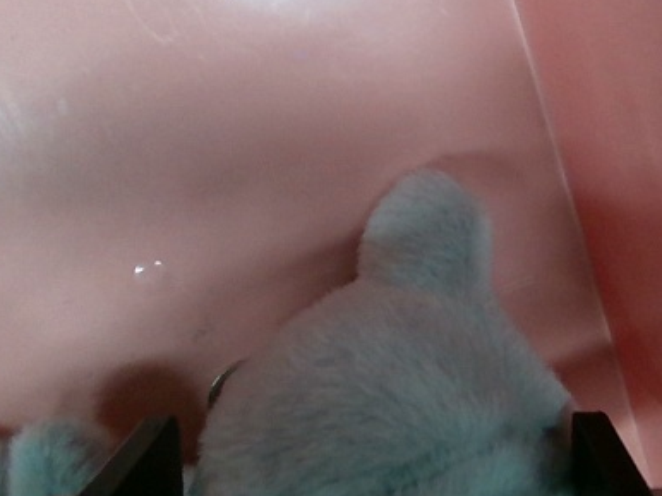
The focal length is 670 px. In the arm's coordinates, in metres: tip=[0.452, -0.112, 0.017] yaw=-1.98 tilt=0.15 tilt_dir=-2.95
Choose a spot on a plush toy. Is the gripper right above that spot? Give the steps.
Plush toy: at (385, 452)
Going straight down, the gripper lands at: (374, 381)
Gap right in the image ~ 0.002 m
Gap up in the image ~ 0.021 m (measured parallel to the ground, though from here the point appears below the landing spot)
Image right, in the arm's axes = (cos(yaw), sin(yaw)) = (cos(-1.98), sin(-1.98)) = (-0.398, -0.917)
Image up, in the arm's axes = (-sin(yaw), cos(yaw)) = (0.917, -0.398)
Move = gap right * image right + gap up * image up = 0.002 * (-0.398, -0.917) + 0.021 * (0.917, -0.398) = (0.018, -0.010) m
New position = tip + move = (0.452, -0.112) + (0.018, -0.010) = (0.470, -0.122) m
Distance to move = sqrt(0.018**2 + (-0.010)**2) = 0.021 m
Lined up (within 0.02 m)? 0.021 >= 0.02, so no
